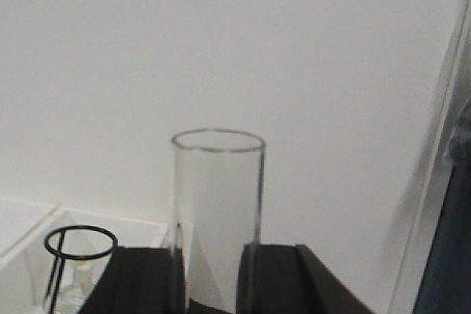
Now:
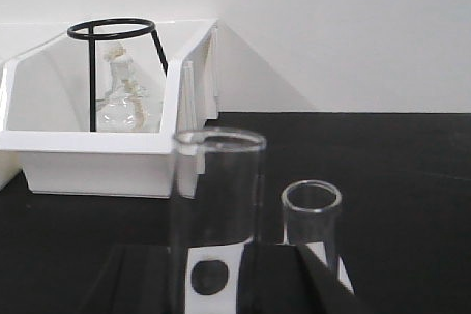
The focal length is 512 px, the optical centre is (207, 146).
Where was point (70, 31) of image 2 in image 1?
[46, 241]
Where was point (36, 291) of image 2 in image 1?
out of view
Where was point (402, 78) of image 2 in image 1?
hidden
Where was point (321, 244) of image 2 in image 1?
out of view
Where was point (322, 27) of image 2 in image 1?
hidden
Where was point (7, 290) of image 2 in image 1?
out of view
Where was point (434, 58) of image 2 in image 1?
hidden
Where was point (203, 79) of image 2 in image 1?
hidden
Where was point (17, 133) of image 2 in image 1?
out of view
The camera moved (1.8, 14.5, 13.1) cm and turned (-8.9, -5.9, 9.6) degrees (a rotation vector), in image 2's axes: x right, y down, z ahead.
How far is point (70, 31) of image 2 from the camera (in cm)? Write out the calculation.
In image 1: (46, 241)
Lens distortion: small
Corrected for the turn = (46, 241) rotated by (8.9, 5.9, -9.6) degrees = (115, 179)
Parallax in y = 179 - 31 = 148 px
Pixels from centre = 179 - 146 = 33 px
Depth = (focal length * move down - pixels from centre * move ahead) / parallax = (512 * 14.5 - 33 * 13.1) / 148 = (7424 - 432.3) / 148 = 6991.7 / 148 = 47.2 cm
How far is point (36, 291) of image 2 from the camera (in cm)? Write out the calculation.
In image 1: out of view, so can't triangulate
Depth: about 33.4 cm
